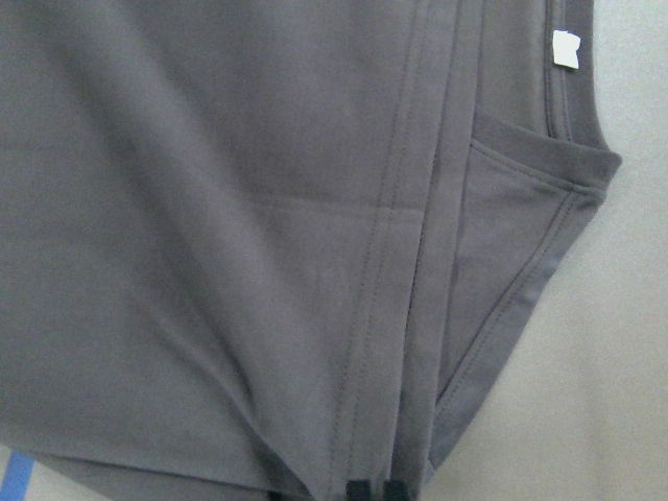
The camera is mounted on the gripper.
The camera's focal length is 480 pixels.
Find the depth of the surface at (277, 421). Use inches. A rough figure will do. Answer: about 7 inches
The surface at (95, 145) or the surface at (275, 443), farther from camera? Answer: the surface at (95, 145)
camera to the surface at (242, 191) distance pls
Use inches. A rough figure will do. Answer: about 9 inches
